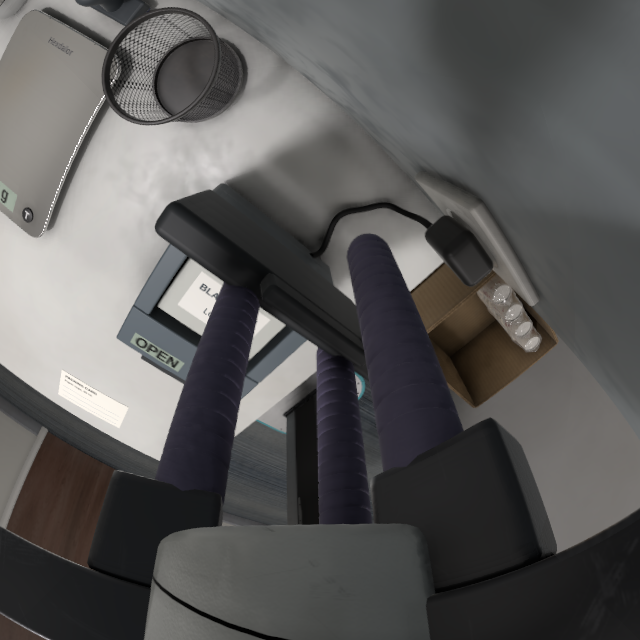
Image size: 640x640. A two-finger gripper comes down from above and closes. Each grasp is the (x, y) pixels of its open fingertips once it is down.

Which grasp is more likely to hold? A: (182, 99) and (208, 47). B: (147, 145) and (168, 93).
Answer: B

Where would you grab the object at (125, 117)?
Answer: [[190, 40], [209, 8]]

